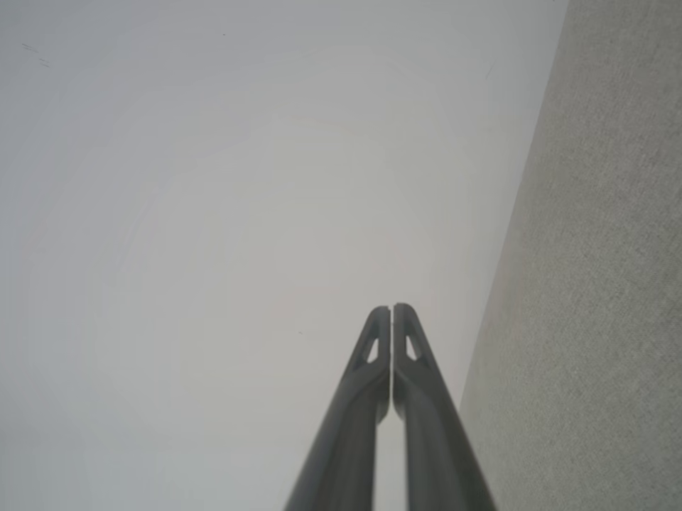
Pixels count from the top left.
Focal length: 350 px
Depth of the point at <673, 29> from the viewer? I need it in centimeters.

Roughly 14.3 cm.

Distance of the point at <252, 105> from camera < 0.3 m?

No.

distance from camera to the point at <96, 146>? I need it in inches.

Roughly 20.5 in.

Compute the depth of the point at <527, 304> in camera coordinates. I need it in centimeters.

Roughly 30.4 cm.

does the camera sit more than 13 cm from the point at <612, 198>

Yes.

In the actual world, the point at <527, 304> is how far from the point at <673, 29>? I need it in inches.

Roughly 8.8 in.

